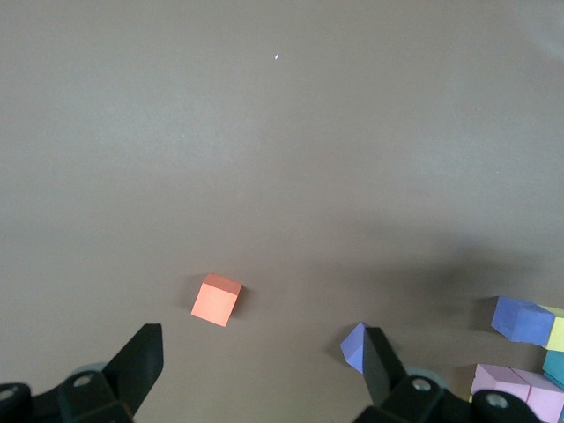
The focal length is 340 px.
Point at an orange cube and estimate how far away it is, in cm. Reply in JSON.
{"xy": [218, 294], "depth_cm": 56.7}
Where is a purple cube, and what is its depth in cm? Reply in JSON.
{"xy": [522, 321], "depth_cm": 57.1}
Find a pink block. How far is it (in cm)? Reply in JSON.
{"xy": [496, 378], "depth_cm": 60.5}
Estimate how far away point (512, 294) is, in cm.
63.1
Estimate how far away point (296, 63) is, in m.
0.57
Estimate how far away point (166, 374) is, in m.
0.65
